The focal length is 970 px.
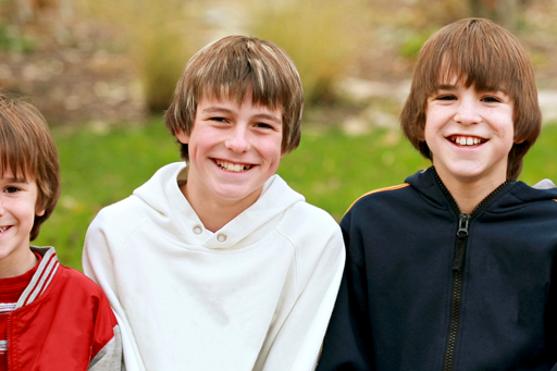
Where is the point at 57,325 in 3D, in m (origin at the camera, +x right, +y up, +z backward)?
(-0.52, -0.33, -2.31)

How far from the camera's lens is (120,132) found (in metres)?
7.30

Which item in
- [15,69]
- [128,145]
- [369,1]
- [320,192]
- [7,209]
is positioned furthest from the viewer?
[369,1]

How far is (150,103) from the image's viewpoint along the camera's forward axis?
780cm

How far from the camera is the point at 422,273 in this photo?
2.43 metres

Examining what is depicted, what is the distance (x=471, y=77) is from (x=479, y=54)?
61mm

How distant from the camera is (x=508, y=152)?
8.28 ft

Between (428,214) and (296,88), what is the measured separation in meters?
0.47

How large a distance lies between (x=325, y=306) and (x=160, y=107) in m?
5.53

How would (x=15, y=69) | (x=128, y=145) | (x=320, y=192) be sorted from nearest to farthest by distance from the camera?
(x=320, y=192) < (x=128, y=145) < (x=15, y=69)

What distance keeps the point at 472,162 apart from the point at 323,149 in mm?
4367

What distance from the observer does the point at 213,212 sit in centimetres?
254

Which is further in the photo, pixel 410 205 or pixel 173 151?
pixel 173 151

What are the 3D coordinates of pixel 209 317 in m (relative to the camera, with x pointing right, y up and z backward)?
(-0.17, -0.33, -2.47)

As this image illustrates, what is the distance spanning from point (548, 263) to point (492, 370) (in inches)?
11.7

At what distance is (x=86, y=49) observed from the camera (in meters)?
10.1

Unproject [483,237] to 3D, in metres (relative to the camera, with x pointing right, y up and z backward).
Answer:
(0.52, -0.13, -2.41)

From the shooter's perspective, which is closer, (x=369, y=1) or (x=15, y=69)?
(x=15, y=69)

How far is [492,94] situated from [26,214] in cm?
117

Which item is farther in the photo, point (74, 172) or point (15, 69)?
point (15, 69)

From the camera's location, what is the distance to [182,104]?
2.51 metres

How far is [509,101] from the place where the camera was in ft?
7.95

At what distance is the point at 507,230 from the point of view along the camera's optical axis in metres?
2.40
